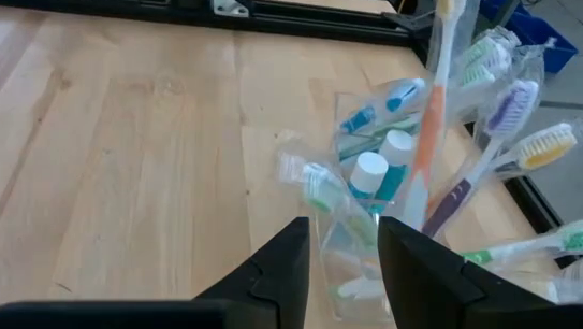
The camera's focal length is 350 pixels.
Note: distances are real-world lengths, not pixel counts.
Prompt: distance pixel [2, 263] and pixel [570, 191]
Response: 87.2 inches

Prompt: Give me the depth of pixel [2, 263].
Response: 9.9 inches

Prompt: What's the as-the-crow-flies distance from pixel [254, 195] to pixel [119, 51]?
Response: 10.6 inches

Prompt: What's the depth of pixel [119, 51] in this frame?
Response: 17.3 inches

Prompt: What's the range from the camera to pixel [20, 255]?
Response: 10.1 inches

